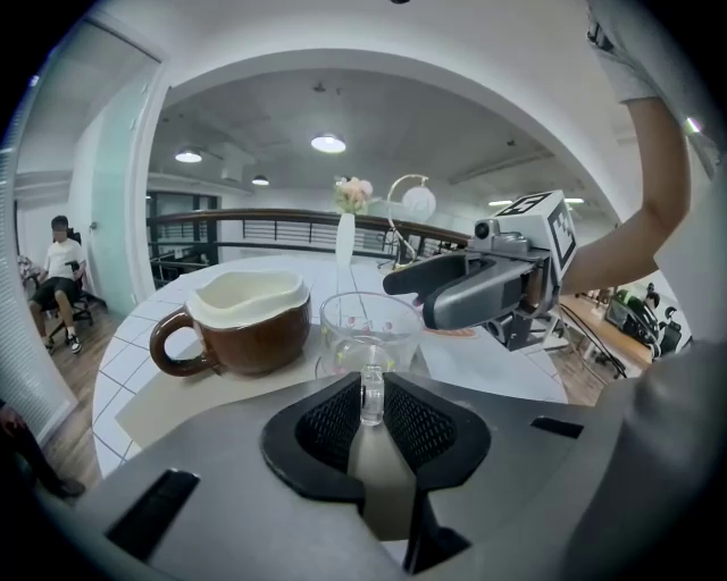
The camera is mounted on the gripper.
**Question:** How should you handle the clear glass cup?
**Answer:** Grip its handle gently and keep it upright.

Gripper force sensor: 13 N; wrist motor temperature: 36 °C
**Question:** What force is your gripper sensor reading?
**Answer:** 13 N

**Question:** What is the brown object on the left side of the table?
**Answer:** It is a brown cup with a handle and a wavy cream-coloured rim.

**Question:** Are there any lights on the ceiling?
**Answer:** Yes, there are lights on the ceiling.

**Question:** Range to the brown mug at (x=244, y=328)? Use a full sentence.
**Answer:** The z-distance from the camera to the brown mug at (x=244, y=328) is 0.09 m.

